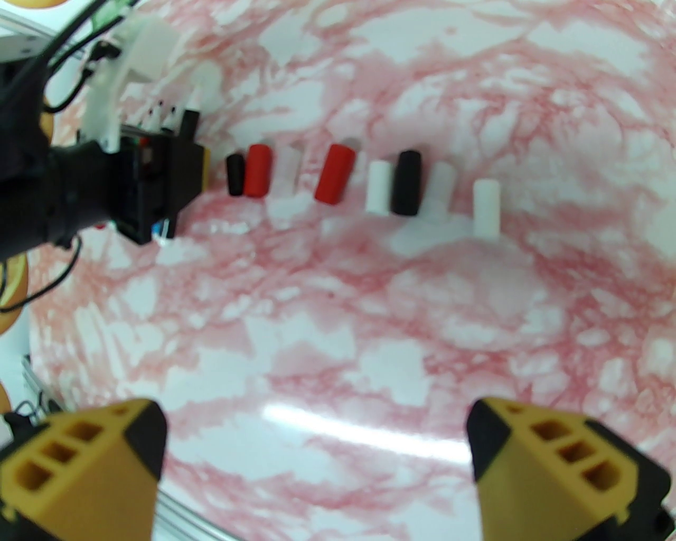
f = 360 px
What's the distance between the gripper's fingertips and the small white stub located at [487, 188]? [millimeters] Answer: It's 153 mm.
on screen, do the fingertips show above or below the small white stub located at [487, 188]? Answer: In the image, the fingertips are below the small white stub located at [487, 188].
